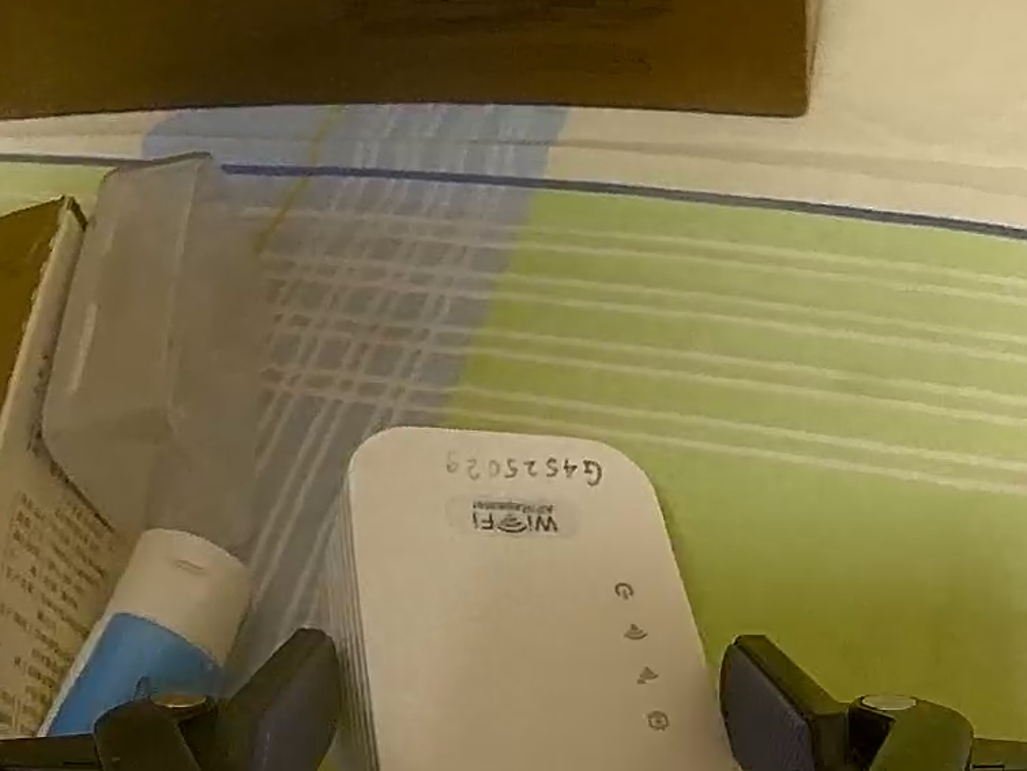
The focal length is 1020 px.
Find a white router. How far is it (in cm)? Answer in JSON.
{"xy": [537, 756], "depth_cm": 12.2}
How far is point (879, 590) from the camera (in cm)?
19.7
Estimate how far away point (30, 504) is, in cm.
18.9
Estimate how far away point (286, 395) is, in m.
0.25
